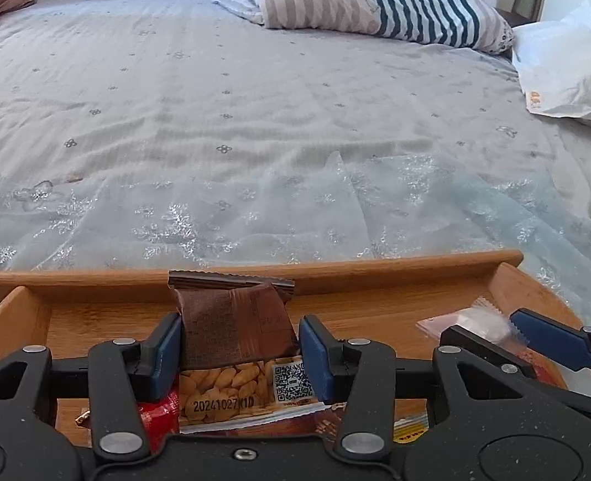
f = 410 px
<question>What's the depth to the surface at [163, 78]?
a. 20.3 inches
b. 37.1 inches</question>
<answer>a. 20.3 inches</answer>
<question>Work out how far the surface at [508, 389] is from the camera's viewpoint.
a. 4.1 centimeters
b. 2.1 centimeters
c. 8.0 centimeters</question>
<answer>c. 8.0 centimeters</answer>
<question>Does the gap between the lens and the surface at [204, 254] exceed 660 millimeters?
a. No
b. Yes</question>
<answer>a. No</answer>
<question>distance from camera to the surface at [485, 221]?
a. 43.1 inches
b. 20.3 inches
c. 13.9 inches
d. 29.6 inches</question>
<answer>c. 13.9 inches</answer>
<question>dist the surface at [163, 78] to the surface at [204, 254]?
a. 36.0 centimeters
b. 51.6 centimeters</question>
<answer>a. 36.0 centimeters</answer>
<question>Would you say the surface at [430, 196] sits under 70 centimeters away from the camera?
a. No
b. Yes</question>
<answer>b. Yes</answer>
